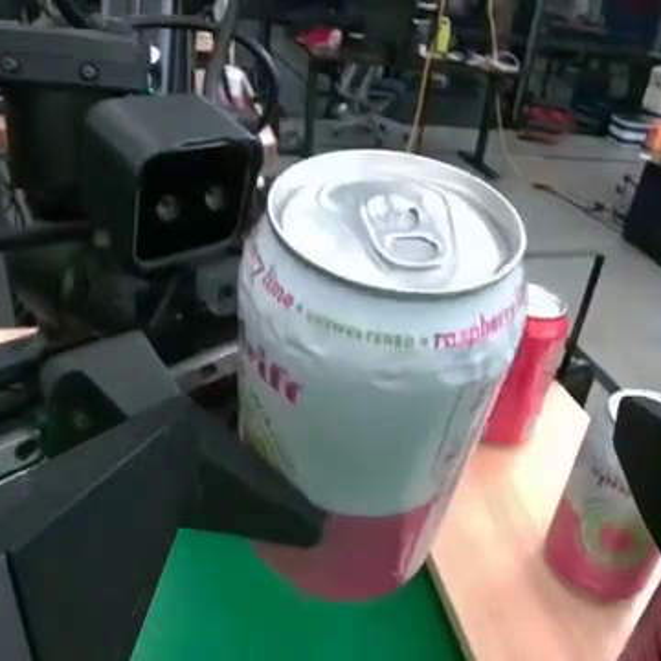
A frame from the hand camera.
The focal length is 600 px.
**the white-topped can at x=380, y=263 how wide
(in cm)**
Looks like 5.5 centimetres.

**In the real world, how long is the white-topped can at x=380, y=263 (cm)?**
8.5 centimetres.

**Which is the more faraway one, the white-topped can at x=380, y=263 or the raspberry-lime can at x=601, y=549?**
The more distant is the raspberry-lime can.

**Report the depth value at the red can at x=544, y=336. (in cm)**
About 42.6 centimetres from the camera.

